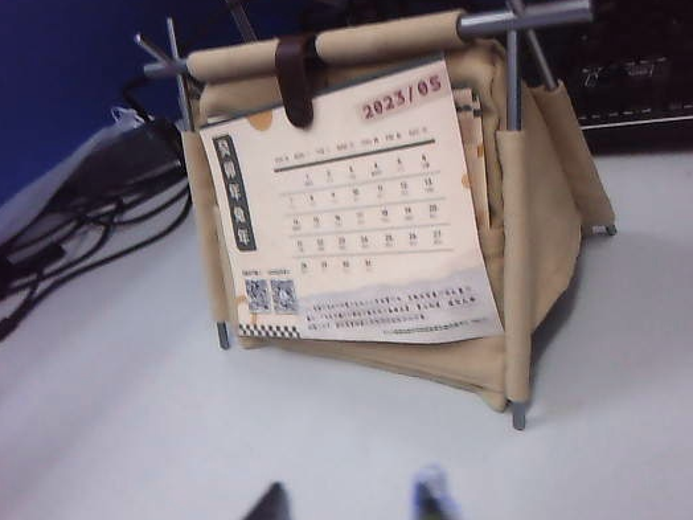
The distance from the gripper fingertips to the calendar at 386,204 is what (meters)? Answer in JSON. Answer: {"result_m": 0.17}
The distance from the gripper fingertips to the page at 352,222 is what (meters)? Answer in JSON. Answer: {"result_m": 0.18}
